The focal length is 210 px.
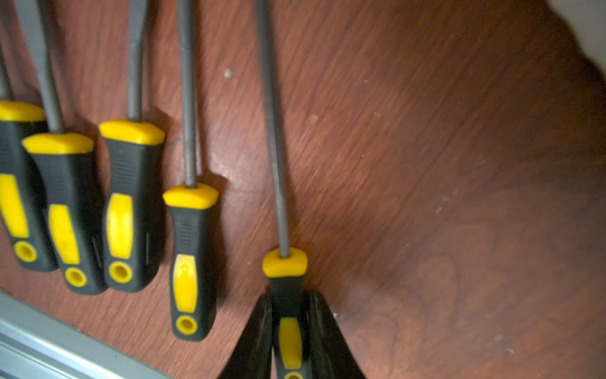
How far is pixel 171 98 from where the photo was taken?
0.072 metres

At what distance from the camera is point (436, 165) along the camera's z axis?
0.075 m

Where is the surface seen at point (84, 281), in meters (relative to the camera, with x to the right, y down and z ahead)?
(-0.083, 0.035, 0.084)

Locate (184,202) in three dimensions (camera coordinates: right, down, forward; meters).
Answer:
(-0.038, 0.005, 0.074)

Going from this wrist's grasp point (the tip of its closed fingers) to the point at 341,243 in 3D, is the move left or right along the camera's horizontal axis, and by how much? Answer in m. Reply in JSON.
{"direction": "right", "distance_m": 0.018}

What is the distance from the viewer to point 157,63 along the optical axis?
0.069 m

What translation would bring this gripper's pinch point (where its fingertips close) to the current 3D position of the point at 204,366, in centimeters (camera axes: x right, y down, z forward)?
(-4.7, 3.6, 1.5)

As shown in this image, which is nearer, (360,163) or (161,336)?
(360,163)

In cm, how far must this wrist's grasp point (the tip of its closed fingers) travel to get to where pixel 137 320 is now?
7.8

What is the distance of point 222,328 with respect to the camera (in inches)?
3.99

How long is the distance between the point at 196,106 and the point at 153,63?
0.017 m

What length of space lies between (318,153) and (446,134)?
0.143 feet

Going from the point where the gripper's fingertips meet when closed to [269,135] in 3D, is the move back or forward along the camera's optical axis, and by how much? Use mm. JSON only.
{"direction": "back", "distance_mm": 22}

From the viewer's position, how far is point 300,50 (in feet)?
0.218

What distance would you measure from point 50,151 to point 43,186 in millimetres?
17

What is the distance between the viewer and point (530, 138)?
7.1 cm

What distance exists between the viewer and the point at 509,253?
85mm

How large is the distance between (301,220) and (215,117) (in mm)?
47

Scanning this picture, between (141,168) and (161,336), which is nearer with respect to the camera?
(141,168)

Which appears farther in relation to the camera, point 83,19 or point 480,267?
point 480,267

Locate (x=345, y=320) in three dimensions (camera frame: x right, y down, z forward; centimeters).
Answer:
(2.3, 5.7, 9.7)

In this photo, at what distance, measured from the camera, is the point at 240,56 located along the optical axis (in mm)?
68

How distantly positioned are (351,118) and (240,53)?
41mm

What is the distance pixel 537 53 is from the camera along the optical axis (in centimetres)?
6.4

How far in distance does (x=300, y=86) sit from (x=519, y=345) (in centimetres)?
14.5
